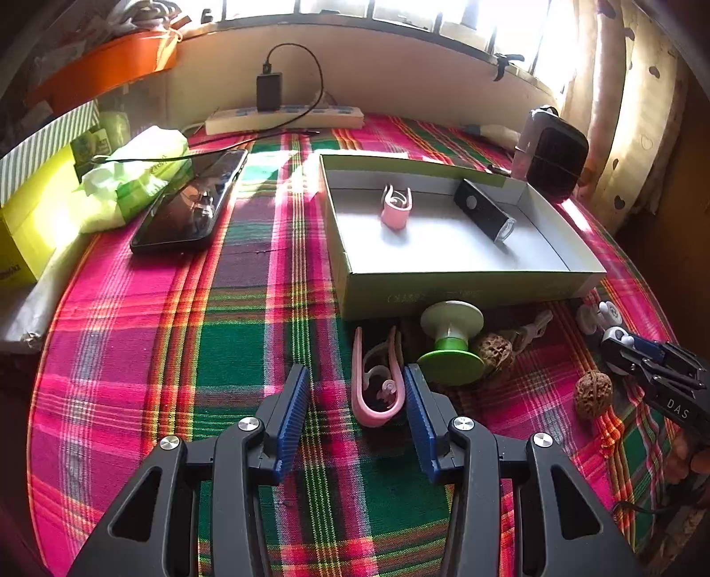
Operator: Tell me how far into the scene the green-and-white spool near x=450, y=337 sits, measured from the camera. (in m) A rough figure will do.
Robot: ~0.12 metres
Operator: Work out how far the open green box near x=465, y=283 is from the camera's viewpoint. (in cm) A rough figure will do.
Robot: ~14 centimetres
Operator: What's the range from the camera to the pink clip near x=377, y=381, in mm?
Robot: ~125 millimetres
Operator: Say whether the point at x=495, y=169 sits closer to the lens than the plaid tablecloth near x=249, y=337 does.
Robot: No
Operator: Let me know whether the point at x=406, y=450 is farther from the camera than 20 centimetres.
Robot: No
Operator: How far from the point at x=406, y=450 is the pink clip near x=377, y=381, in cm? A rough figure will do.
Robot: ~4 centimetres
